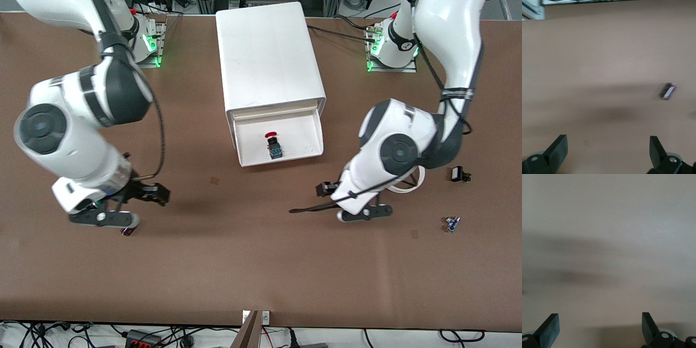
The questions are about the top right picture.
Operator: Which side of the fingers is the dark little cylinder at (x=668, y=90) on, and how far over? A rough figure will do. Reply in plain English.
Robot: The lateral move that lines the hand up with the dark little cylinder at (x=668, y=90) is 17 centimeters right.
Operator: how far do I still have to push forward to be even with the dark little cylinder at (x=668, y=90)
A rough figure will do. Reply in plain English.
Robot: Along the gripper's pointing direction, the dark little cylinder at (x=668, y=90) lies ahead of the fingertips by 27 centimeters.
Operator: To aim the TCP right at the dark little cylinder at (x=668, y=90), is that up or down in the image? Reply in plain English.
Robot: For the fingers to point right at the dark little cylinder at (x=668, y=90), the wrist-cam view says move up.
